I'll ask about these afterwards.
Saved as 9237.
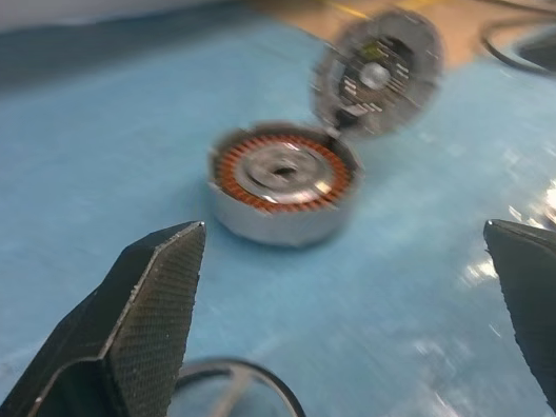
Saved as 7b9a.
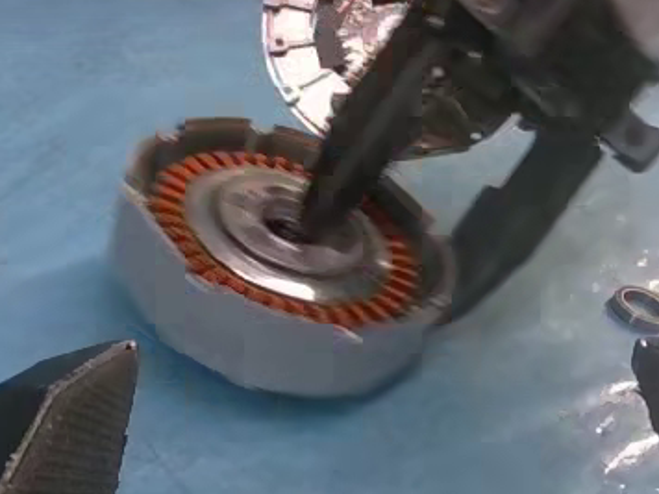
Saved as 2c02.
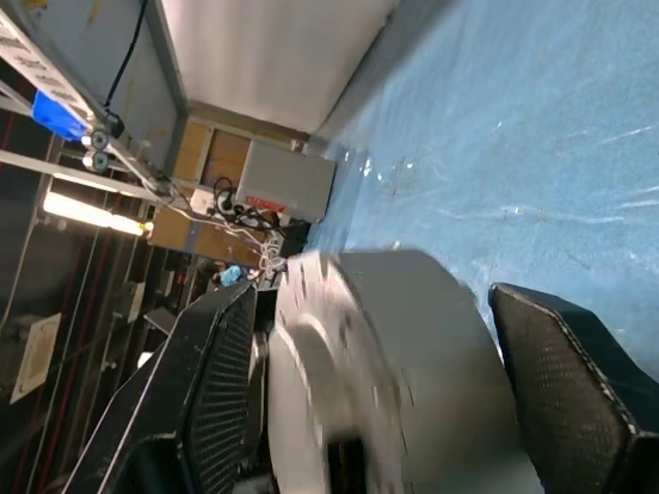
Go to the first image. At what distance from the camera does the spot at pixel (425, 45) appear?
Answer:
About 24.5 centimetres
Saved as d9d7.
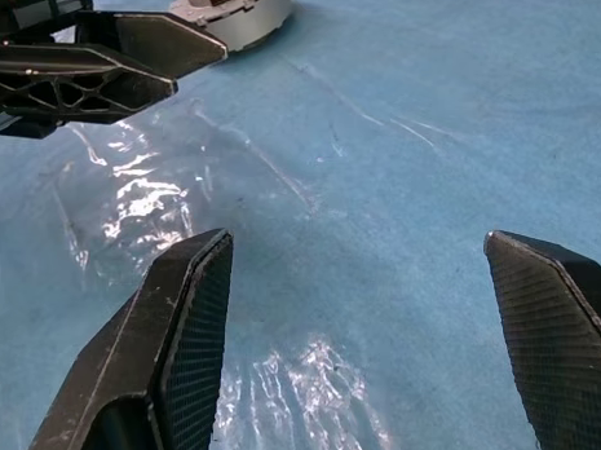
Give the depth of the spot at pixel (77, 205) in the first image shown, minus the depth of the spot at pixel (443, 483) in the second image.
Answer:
9.0 centimetres
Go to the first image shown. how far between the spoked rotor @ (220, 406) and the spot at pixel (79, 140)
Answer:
About 24.0 centimetres
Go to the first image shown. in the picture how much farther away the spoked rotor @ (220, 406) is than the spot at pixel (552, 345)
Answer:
About 8.6 centimetres
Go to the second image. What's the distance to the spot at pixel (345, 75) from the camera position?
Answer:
About 24.1 centimetres
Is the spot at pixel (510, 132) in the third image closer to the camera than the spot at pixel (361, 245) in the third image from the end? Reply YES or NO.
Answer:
NO
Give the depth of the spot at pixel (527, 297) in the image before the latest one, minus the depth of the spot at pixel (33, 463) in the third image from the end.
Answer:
2.1 centimetres
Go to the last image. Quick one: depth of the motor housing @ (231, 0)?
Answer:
About 32.9 centimetres
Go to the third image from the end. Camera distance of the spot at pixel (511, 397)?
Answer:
About 20.6 centimetres
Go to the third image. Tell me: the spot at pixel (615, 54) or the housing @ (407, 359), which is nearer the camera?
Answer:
The housing @ (407, 359)
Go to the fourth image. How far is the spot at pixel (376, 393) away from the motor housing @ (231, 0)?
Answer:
About 26.7 centimetres
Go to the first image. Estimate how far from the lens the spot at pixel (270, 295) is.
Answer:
About 21.8 centimetres
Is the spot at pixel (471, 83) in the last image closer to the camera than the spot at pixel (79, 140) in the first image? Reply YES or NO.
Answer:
YES
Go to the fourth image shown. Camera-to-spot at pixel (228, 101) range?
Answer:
About 33.3 centimetres
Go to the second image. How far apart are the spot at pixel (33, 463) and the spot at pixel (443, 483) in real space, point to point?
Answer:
About 12.7 centimetres
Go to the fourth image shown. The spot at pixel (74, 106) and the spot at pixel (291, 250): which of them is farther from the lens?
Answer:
The spot at pixel (291, 250)
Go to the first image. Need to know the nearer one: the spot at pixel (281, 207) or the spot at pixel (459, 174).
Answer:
The spot at pixel (281, 207)
